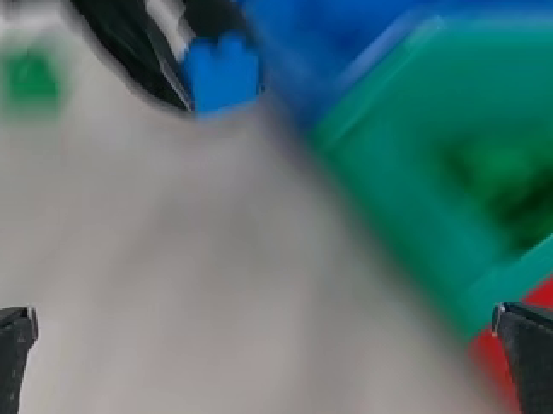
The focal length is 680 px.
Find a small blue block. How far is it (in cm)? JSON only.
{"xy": [224, 69], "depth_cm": 27.3}
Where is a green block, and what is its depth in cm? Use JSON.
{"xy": [497, 145], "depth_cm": 35.1}
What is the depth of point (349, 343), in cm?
25.6
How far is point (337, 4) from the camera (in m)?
0.39
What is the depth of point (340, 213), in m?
0.30
